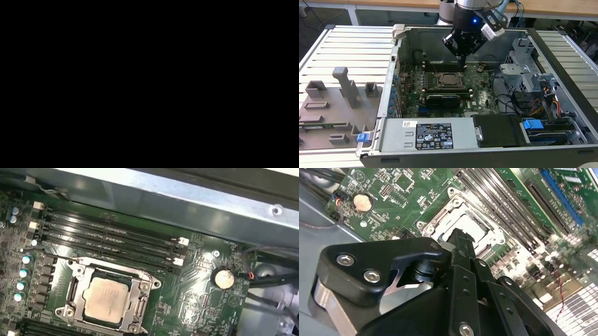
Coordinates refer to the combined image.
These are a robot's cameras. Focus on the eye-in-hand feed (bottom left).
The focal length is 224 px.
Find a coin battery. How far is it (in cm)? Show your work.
Position in the image: (223, 279)
Edge pixels: (214, 270), (231, 287)
Size in the image = √((231 − 214)² + (287 − 270)²) = 24 px
Physical size ≈ 2.4 cm
Depth = focal length × physical size / size in the image = 224 × 2.4 / 24 = 22.4 cm
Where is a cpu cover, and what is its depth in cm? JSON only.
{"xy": [109, 270], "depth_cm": 23.3}
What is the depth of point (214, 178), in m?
0.083
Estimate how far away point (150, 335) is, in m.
0.240
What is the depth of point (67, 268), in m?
0.237
